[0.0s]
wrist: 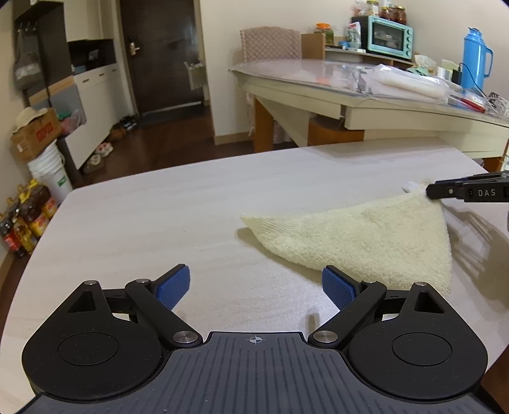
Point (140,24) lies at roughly 2136 mm from the camera.
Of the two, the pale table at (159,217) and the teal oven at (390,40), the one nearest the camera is the pale table.
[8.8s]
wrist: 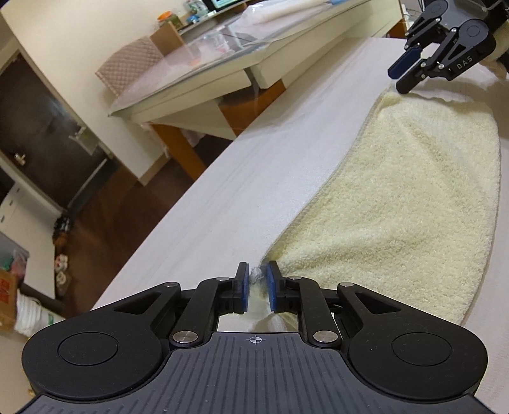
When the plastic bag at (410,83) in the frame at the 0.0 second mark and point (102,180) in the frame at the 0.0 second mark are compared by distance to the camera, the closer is the plastic bag at (410,83) in the frame at the 0.0 second mark.
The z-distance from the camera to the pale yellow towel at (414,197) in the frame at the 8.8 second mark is 153 mm.
